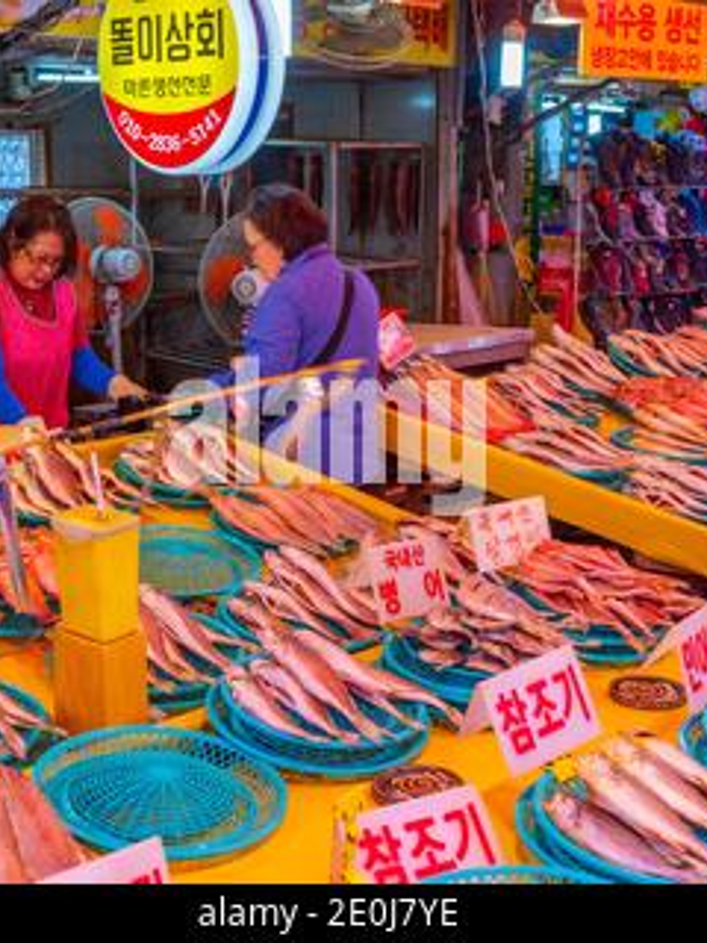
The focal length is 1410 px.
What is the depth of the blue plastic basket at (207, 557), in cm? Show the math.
Edges: (139, 560), (260, 564)
Actual span ~ 32.6 cm
Span in the image = sqrt((260 - 139)**2 + (564 - 560)**2) = 121 px
Depth = focal length * actual span / span in the image = 1410 * 32.6 / 121 = 379.9 cm
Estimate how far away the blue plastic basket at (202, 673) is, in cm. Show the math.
Edges: (148, 651), (249, 651)
Actual span ~ 21.4 cm
Span in the image = 249 - 148 = 101 px
Depth = focal length * actual span / span in the image = 1410 * 21.4 / 101 = 298.8 cm
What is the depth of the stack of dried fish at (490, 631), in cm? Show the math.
Edges: (392, 639), (566, 639)
Actual span ~ 40.2 cm
Span in the image = 566 - 392 = 174 px
Depth = focal length * actual span / span in the image = 1410 * 40.2 / 174 = 325.8 cm
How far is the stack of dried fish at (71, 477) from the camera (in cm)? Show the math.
Edges: (16, 508), (141, 493)
Actual span ~ 36.5 cm
Span in the image = sqrt((141 - 16)**2 + (508 - 493)**2) = 126 px
Depth = focal length * actual span / span in the image = 1410 * 36.5 / 126 = 408.5 cm
